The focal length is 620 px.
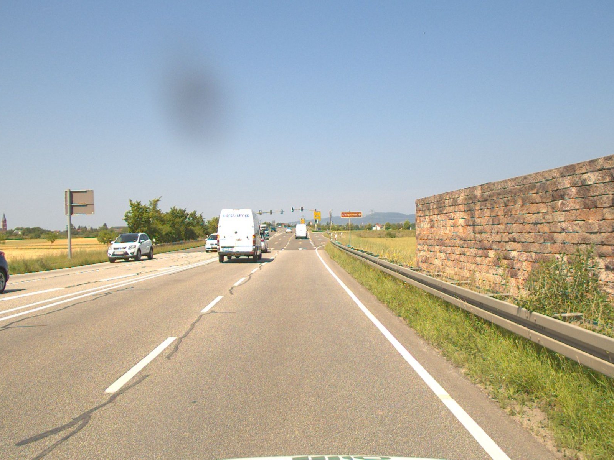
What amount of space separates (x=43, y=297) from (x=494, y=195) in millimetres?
10416

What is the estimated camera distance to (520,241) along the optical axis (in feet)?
35.1

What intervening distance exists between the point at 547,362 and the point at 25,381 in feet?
17.3

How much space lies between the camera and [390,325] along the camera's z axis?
10.2 metres

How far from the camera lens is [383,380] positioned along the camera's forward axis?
645 centimetres

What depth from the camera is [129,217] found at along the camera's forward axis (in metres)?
70.4

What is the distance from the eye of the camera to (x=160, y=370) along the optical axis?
6.82 metres

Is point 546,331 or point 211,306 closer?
point 546,331

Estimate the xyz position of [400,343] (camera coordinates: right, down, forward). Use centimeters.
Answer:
(130, 150, 858)

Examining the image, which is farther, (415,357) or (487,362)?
(415,357)

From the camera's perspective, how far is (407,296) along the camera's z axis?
510 inches

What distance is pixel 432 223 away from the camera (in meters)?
16.4

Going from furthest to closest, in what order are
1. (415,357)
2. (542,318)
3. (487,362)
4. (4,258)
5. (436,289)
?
(4,258)
(436,289)
(415,357)
(487,362)
(542,318)

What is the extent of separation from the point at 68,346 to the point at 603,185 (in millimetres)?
7387

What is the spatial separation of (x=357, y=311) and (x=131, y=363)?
571cm

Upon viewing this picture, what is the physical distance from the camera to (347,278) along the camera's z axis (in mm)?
20769

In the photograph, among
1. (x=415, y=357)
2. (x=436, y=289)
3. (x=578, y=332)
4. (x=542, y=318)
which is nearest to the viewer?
(x=578, y=332)

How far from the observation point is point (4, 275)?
16142mm

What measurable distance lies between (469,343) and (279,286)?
33.0 feet

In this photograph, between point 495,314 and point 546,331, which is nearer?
point 546,331

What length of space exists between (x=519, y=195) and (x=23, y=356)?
26.4 feet

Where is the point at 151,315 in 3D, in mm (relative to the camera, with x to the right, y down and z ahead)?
(-2875, 1512, 11486)

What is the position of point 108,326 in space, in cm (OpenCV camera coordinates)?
(-327, 152, 1019)
